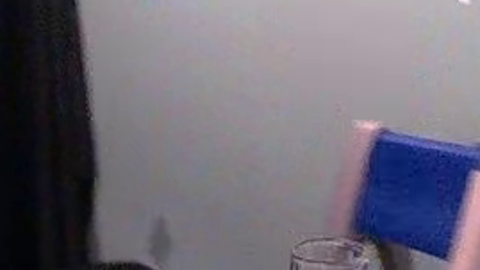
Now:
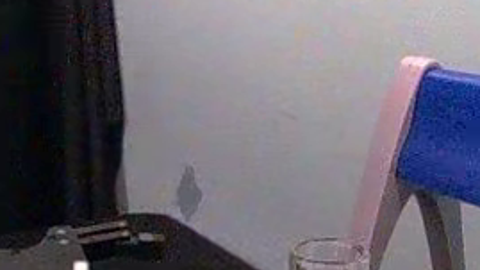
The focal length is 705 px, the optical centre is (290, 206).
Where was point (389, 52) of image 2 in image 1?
[343, 115]
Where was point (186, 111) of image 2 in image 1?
[157, 164]
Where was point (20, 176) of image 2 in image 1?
out of view
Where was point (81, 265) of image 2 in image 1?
out of view
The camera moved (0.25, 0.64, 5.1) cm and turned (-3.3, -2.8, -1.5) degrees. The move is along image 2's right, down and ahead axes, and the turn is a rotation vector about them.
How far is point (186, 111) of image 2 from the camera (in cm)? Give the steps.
Match in image 1: (157, 164)
Lens distortion: small
Corrected for the turn = (157, 164) rotated by (3.3, 2.8, 1.5) degrees = (193, 121)
Disparity in y = 121 - 111 = 10 px
Pixels from centre = 121 - 206 = -85 px
Depth = (focal length * move down - pixels from centre * move ahead) / disparity = (705 * 0.64 - (-85) * 5.1) / 10 = (451.2 - (-433.5)) / 10 = 884.7 / 10 = 88.5 cm
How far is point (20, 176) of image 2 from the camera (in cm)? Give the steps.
Match in image 1: out of view, so can't triangulate
Depth: about 101.8 cm
